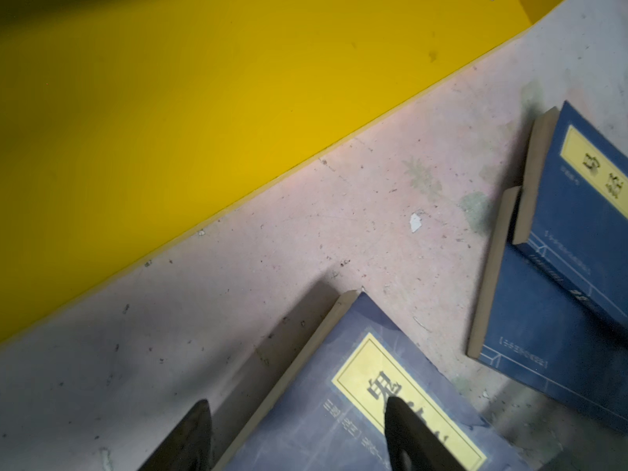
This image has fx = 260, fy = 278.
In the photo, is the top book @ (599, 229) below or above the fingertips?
above
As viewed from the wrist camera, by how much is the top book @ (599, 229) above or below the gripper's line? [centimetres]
up: 1.7 centimeters
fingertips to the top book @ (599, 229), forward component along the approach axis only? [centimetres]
12.2 centimeters
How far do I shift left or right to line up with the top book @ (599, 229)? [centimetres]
right: 22.9 centimeters
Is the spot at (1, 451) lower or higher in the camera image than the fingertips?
lower
